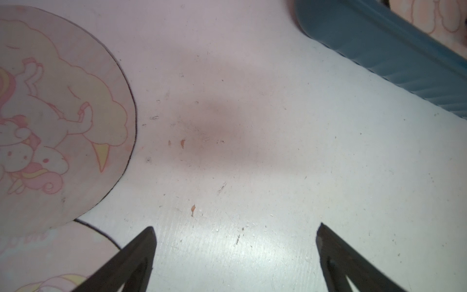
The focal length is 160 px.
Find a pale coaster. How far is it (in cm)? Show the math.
Location: (68, 116)
Endpoints: (67, 21), (67, 221)
Size in the image = 221 - 21 = 200 px
Actual size ~ 16.6 cm
Distance = focal length * actual size / size in the image = 160 * 16.6 / 200 = 13.3 cm
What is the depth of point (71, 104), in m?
0.145
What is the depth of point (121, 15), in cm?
15.3
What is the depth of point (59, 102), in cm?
14.4
